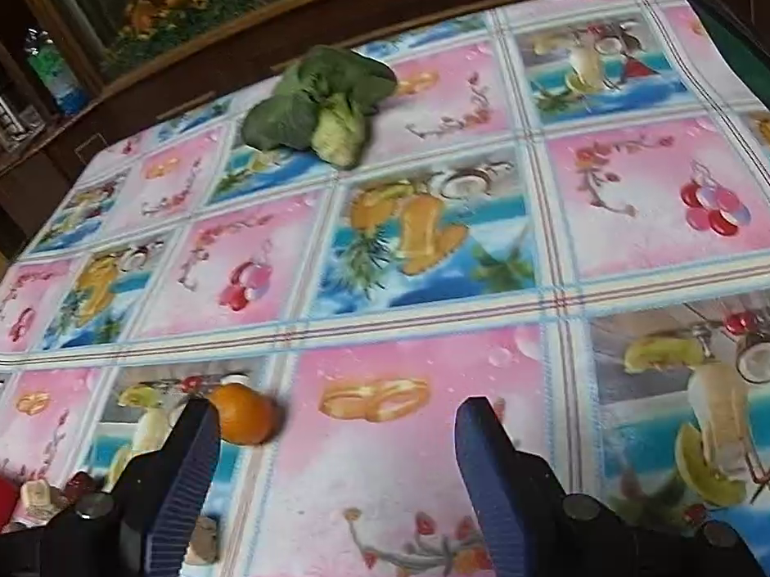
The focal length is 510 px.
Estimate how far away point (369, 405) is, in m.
0.23
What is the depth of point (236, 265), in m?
0.35
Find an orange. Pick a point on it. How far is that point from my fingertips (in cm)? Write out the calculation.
Where the fingertips would meet: pixel (339, 422), depth ≈ 12.9 cm
Orange: pixel (247, 416), depth ≈ 22.0 cm
Ahead = object depth - fingertip depth = 22.0 - 12.9 = 9.1 cm
Right of the fingertips ≈ -4.0 cm
Down from the fingertips ≈ 2.4 cm
Distance = √(ahead² + right² + down²) = √(9.1² + (-4.0)² + 2.4²) = 10.2 cm
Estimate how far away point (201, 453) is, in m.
0.10
